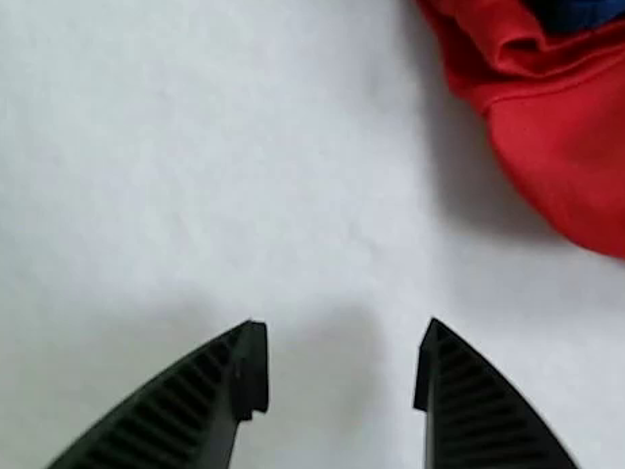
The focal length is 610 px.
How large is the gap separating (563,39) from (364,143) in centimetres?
4.9

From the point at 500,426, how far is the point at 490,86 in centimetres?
7.9

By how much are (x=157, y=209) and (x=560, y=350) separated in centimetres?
9.7

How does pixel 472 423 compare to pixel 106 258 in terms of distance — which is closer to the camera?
pixel 472 423

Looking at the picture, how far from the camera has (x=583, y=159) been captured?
13.4cm

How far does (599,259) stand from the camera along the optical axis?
138 mm

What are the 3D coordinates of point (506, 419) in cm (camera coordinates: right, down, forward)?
(3.1, 2.9, 9.7)

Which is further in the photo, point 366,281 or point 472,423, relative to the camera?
point 366,281

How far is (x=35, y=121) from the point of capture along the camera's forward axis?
153 mm

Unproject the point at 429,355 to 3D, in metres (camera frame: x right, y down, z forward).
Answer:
(0.023, 0.024, 0.119)

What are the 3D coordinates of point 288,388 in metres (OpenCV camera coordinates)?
(-0.006, 0.035, 0.137)

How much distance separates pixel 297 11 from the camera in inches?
6.00

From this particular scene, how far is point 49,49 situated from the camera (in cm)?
15.6

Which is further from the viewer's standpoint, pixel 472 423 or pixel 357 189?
pixel 357 189

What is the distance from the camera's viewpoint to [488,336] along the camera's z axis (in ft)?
0.448

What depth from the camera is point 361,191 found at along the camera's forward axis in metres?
0.144

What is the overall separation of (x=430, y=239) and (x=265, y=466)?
6.3cm

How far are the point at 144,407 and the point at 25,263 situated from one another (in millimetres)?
68

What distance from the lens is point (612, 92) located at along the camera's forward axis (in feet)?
0.461

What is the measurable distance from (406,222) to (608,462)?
0.067 metres

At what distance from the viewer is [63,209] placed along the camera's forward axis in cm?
14.8
